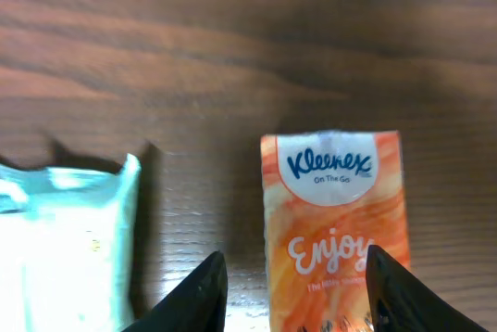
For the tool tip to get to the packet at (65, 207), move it 7.5cm to the left, 1.7cm up and 1.2cm forward.
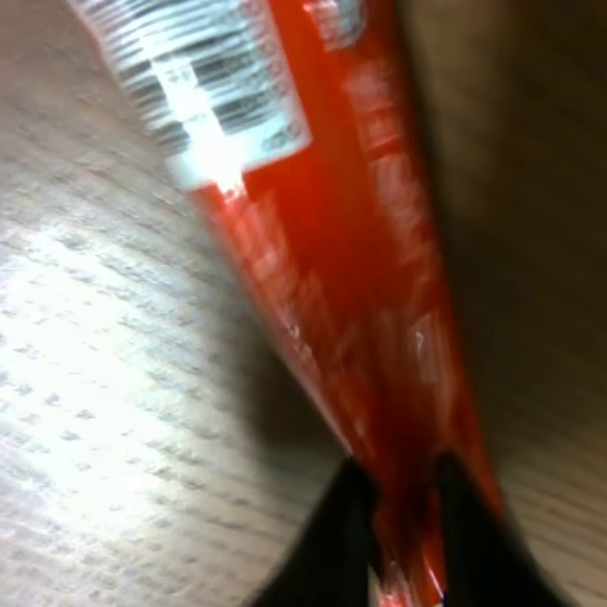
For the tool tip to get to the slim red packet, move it 1.5cm to the left, 6.8cm up and 0.2cm forward.
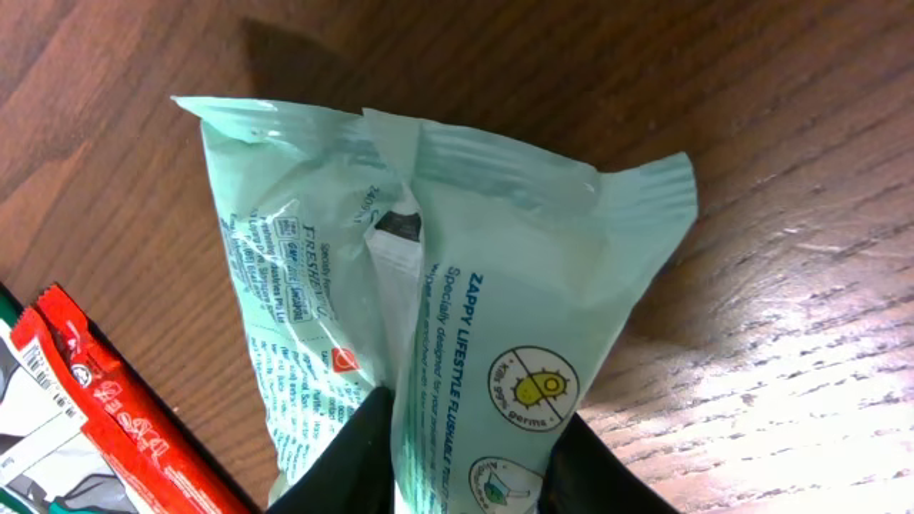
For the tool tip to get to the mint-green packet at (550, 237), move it 1.6cm to the right, 4.3cm up and 0.4cm back.
